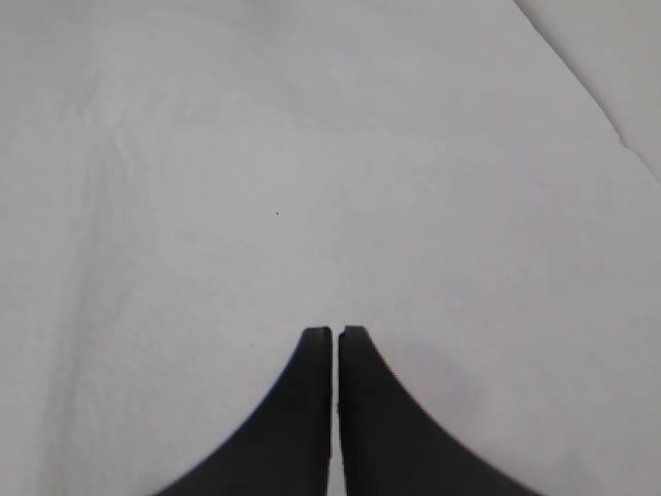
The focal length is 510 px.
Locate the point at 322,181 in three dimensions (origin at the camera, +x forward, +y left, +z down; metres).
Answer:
(0.315, 0.009, -0.028)

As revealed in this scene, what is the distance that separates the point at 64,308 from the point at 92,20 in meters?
0.241

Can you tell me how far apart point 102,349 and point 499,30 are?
1.527ft

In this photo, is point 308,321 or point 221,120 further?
point 221,120

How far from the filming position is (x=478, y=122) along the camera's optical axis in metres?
0.397

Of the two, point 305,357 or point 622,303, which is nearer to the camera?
point 305,357

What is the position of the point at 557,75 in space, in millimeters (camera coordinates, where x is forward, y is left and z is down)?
(476, -205, -140)

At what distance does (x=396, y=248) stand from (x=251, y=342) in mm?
102

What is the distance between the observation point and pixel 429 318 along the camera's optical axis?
0.873ft

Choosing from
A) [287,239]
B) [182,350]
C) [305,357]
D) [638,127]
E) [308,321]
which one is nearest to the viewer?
[305,357]

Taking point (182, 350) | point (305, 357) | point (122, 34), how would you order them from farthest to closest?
point (122, 34)
point (182, 350)
point (305, 357)

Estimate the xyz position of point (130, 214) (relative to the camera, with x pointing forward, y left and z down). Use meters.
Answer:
(0.267, 0.108, -0.006)

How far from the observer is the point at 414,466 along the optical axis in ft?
0.240

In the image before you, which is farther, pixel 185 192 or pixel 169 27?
pixel 169 27

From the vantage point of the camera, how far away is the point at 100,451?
0.634 feet

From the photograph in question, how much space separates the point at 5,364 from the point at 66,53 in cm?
22.1

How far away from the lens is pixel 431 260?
0.293m

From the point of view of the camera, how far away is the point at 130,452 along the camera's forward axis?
195 mm

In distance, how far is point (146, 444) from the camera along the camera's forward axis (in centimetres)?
19.8

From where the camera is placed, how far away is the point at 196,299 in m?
0.243

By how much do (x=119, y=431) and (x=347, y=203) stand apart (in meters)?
0.170

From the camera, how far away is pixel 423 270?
0.287 m

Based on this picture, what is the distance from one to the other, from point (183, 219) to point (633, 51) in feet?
1.376
